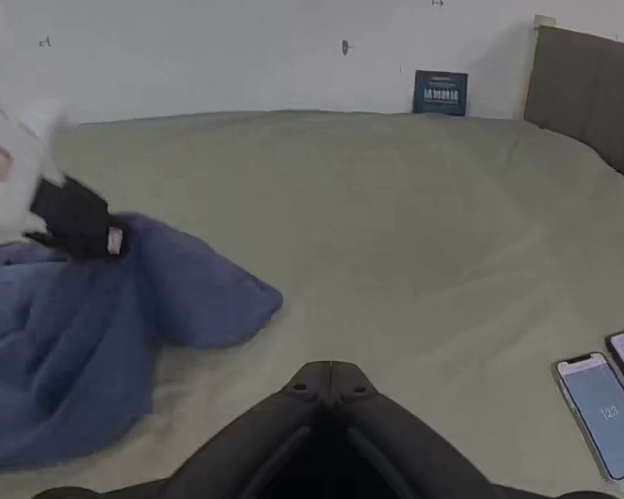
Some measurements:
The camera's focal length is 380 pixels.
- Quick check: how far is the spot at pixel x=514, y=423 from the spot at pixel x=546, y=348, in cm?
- Approx. 10.0 cm
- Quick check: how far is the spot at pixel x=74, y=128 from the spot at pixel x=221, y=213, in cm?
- Approx. 73.6 cm
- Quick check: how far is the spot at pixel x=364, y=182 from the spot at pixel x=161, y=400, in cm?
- Approx. 45.8 cm
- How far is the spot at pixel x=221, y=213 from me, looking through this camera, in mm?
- Approx. 541 mm
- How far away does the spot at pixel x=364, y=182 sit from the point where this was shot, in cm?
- Approx. 62.2 cm
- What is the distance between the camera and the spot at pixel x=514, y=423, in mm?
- Approx. 284 mm
